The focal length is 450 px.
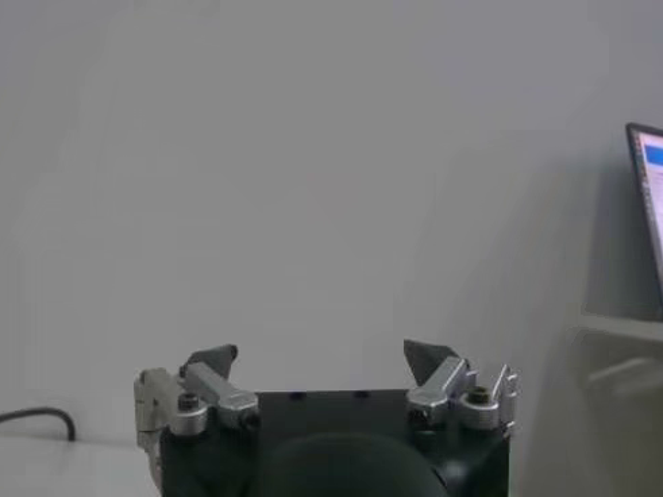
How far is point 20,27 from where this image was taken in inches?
19.58

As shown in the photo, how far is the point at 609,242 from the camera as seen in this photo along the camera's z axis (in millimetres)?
631

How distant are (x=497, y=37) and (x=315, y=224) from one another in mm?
358

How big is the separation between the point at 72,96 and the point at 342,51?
0.330 meters

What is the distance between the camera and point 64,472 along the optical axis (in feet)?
1.324

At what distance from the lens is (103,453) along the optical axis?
17.87 inches

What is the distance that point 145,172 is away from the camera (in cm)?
51.3

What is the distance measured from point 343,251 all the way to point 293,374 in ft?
0.528

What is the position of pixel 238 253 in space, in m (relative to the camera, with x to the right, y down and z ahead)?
(-0.112, 0.006, 0.528)

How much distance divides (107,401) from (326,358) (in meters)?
0.256

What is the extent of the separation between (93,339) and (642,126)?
73.4cm

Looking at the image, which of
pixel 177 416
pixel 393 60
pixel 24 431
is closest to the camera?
pixel 177 416

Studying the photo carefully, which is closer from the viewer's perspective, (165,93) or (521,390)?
(165,93)

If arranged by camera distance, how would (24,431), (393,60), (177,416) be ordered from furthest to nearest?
(393,60), (24,431), (177,416)

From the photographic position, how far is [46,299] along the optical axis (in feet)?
1.583

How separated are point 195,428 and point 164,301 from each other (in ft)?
1.323

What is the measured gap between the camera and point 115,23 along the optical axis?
51.7 centimetres

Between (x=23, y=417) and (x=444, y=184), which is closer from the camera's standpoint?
(x=23, y=417)

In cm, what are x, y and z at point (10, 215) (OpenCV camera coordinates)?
(-36.5, -3.8, 48.3)

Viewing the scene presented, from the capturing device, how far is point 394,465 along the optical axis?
4.34 inches

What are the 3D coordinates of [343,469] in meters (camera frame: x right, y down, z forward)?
(0.003, 0.053, 0.107)

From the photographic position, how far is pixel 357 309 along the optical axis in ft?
1.812

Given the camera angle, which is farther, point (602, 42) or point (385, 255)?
point (602, 42)
